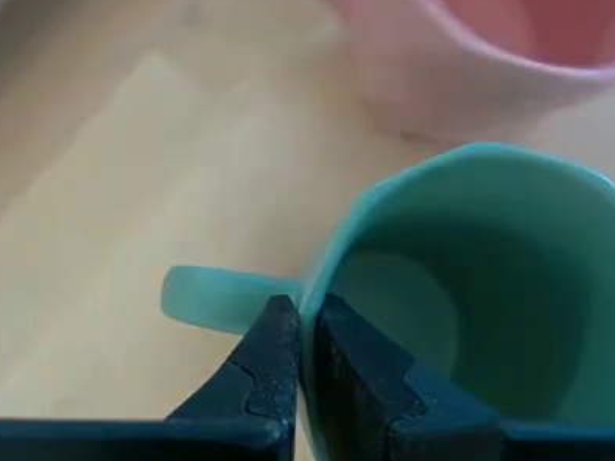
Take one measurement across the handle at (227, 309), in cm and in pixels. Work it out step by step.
Actual size ~ 1.3 cm
Edges: (224, 330), (233, 272)
Size in pixels = sqrt((233 - 224)**2 + (330 - 272)**2) = 59 px
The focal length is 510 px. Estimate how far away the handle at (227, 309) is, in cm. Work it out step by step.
Depth = focal length * actual size / size in pixels = 510 * 1.3 / 59 = 11.2 cm
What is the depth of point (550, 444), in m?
0.035
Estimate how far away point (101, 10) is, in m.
0.213
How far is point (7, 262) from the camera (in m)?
0.209
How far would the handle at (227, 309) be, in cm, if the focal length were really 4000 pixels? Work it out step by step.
Depth = focal length * actual size / size in pixels = 4000 * 1.3 / 59 = 88.1 cm
